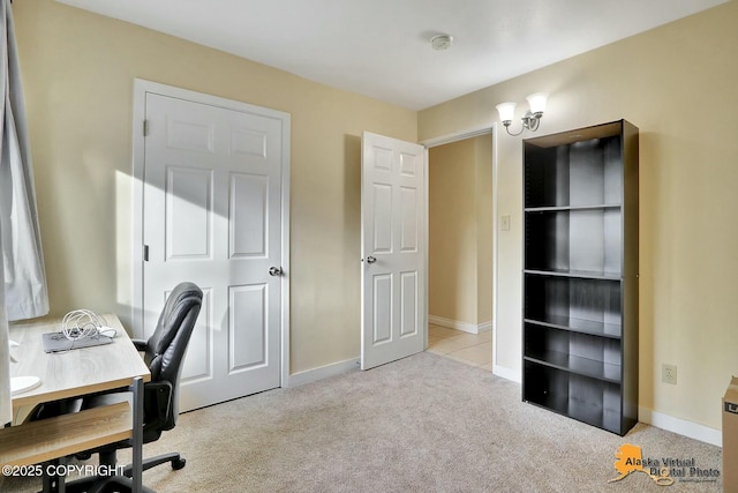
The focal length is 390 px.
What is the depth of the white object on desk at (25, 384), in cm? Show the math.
Edge pixels: (10, 387), (41, 381)
Actual size ~ 9.8 cm
Size in the image = sqrt((41 - 10)**2 + (387 - 381)**2) = 32 px
Distance = focal length * actual size / size in the image = 390 * 9.8 / 32 = 119.4 cm
